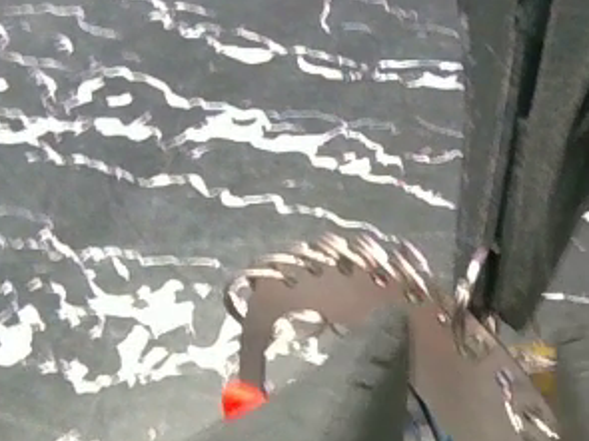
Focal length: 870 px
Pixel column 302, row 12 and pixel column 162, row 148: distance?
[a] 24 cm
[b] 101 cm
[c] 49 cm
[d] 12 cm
d
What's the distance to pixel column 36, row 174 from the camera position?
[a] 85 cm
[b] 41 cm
b
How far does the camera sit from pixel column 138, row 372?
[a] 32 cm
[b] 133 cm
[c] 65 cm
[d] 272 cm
a
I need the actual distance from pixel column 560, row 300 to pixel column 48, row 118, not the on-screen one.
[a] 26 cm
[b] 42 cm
a
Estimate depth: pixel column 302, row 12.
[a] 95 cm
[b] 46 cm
b
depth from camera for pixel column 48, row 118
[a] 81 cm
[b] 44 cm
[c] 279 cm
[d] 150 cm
b
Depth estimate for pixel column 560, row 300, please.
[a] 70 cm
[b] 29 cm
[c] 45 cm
b
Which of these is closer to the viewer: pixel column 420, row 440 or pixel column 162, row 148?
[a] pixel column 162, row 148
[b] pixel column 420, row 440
b
